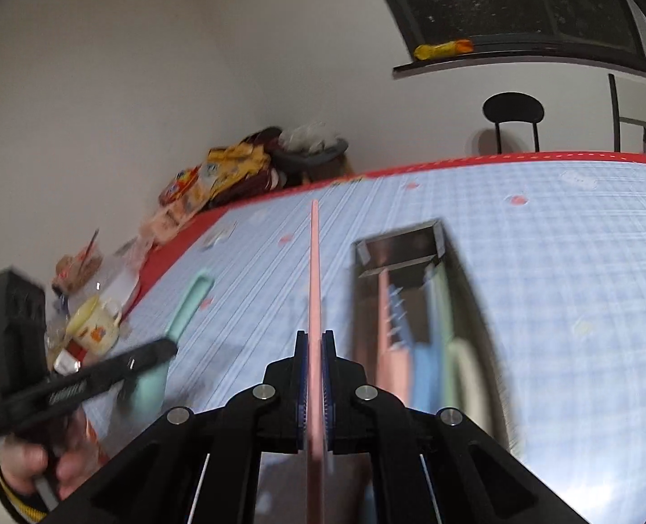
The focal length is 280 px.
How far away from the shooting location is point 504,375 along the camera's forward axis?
0.156 meters

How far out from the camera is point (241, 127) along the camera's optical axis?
4.070 feet

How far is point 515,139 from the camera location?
0.877m

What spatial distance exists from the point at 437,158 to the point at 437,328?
45.26 inches

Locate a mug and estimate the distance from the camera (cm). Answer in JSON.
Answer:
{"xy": [94, 323], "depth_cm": 35.7}

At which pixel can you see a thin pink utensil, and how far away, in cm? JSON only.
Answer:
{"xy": [316, 260], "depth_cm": 16.6}

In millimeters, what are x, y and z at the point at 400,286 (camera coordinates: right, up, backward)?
(78, -24, -271)

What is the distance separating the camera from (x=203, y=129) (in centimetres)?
104.5

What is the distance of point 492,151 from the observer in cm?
99.3

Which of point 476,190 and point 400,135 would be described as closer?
point 476,190

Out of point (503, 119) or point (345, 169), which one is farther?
point (345, 169)

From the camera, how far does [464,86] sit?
86.5cm

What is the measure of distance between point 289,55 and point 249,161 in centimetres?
60.3

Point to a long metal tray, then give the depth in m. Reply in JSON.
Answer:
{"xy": [405, 240], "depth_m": 0.278}

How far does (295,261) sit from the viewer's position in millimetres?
386

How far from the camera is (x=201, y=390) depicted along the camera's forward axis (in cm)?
25.1

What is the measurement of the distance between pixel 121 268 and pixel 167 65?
968 millimetres

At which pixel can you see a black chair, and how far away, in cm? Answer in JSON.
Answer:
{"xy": [513, 107], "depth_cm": 69.6}

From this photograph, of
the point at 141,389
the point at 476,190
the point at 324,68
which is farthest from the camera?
the point at 324,68

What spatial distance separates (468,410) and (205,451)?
142mm

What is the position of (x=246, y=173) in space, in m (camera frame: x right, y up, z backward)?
(-0.266, 0.312, -0.920)
